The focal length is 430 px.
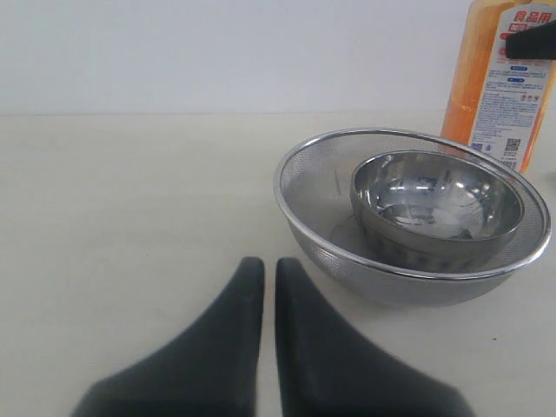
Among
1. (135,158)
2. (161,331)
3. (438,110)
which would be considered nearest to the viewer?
(161,331)

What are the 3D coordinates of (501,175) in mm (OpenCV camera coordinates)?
(202, -13, 387)

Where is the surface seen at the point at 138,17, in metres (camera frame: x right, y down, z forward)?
(-0.181, -0.225, 0.567)

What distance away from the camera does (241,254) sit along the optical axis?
39.8cm

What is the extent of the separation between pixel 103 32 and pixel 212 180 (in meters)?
0.257

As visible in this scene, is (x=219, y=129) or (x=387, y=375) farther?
(x=219, y=129)

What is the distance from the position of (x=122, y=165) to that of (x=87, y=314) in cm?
22.8

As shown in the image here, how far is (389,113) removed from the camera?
0.688m

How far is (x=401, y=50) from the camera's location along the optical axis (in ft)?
2.129

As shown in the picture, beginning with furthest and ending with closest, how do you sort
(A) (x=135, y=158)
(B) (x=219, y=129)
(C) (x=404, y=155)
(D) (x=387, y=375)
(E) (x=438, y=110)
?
(E) (x=438, y=110) > (B) (x=219, y=129) > (A) (x=135, y=158) > (C) (x=404, y=155) > (D) (x=387, y=375)

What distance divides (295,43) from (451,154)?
0.296 meters

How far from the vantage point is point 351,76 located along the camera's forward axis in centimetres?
66.0

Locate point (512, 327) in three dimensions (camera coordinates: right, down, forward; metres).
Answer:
(0.186, 0.109, 0.340)

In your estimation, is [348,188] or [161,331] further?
[348,188]

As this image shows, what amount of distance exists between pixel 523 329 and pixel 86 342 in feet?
1.095

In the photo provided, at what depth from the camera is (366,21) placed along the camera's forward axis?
2.021ft

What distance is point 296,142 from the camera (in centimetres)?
58.8

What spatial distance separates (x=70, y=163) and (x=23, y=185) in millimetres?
60

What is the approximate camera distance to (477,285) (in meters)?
0.290

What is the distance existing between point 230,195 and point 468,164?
9.66 inches

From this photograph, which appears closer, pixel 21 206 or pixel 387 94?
pixel 21 206

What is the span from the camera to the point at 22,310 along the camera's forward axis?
0.340 m

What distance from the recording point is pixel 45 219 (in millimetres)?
434
